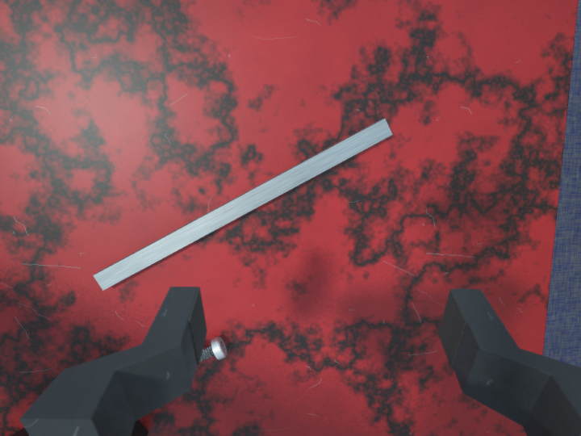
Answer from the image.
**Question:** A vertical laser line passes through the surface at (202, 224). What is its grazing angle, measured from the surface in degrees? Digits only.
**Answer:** 90

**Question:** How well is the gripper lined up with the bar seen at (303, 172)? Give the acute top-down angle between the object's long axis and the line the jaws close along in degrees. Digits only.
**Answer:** 28

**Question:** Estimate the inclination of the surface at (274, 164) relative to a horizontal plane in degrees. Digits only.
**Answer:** 0

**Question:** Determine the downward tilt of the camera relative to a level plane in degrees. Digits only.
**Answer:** 80

